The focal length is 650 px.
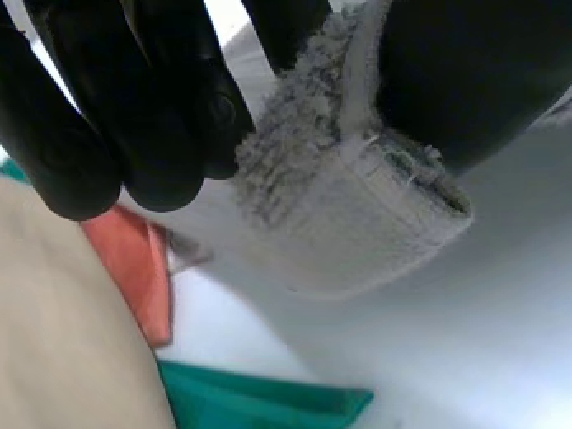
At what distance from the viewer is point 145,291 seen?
1.178 ft

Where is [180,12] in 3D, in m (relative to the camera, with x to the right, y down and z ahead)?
(-0.022, -0.043, 0.135)

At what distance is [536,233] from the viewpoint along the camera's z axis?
0.902 ft

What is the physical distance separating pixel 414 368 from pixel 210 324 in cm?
11.3

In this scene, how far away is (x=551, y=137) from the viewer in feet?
0.965

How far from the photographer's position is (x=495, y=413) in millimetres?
248

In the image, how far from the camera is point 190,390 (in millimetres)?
311

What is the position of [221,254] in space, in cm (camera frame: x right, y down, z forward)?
(-3.6, 2.2, 35.8)

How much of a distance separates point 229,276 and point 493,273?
13.7 cm

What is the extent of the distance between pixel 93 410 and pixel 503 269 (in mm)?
196

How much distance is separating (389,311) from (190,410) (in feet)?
0.345

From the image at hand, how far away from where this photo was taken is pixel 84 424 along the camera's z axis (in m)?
0.297

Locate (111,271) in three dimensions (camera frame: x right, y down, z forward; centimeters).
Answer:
(-10.2, 3.3, 37.2)

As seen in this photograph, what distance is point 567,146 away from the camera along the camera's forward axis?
288 mm

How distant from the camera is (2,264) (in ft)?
1.118

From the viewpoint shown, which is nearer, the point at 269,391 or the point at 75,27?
the point at 75,27

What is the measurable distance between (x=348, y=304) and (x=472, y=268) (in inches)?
2.25

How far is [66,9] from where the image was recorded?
0.390 ft

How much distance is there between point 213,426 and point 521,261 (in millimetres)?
153
